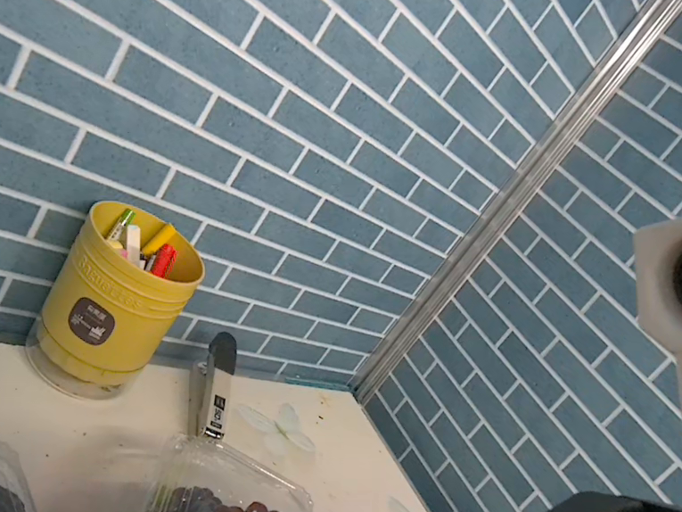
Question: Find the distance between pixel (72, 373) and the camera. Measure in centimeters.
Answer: Looks like 59.5 centimeters.

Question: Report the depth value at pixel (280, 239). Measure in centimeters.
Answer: Looks like 77.0 centimeters.

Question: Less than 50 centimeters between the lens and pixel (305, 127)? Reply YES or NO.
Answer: NO

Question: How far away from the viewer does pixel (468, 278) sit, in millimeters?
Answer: It's about 968 millimeters away.

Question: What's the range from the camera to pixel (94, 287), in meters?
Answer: Pixel (94, 287) sits about 0.568 meters away.

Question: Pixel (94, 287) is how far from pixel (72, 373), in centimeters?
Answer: About 9.1 centimeters apart.

